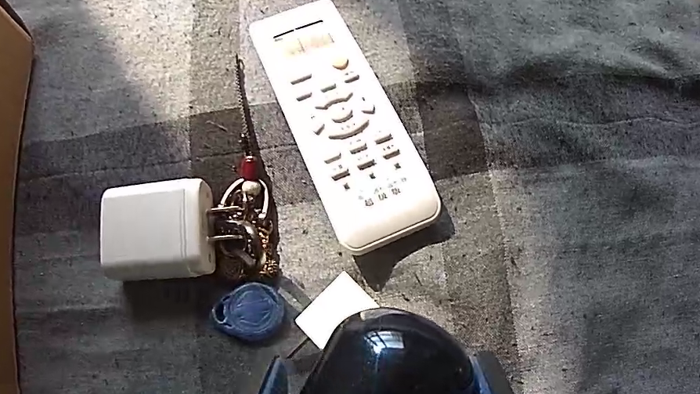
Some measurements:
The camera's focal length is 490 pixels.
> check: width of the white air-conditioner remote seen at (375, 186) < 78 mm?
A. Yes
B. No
A
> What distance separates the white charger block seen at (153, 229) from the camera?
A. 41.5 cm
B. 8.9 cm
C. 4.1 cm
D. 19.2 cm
D
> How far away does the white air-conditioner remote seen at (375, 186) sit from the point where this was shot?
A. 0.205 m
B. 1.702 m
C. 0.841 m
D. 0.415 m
A
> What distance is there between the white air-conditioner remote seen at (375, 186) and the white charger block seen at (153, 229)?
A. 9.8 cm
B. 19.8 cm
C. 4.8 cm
A
